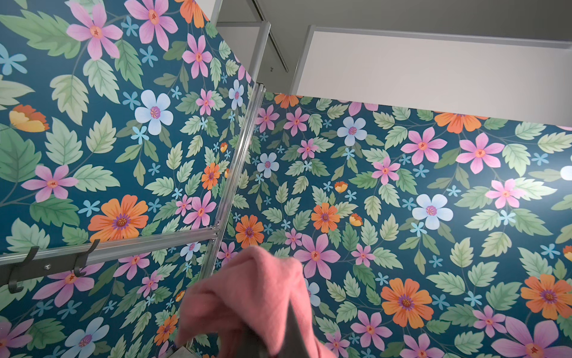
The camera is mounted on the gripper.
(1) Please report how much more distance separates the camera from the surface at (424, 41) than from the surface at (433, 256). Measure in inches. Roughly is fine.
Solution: 5 inches
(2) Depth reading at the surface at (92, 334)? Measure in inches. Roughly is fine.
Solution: 17 inches
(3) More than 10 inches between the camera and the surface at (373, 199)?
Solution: yes
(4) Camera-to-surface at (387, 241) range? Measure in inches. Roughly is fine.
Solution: 23 inches
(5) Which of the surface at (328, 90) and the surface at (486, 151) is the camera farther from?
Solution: the surface at (328, 90)
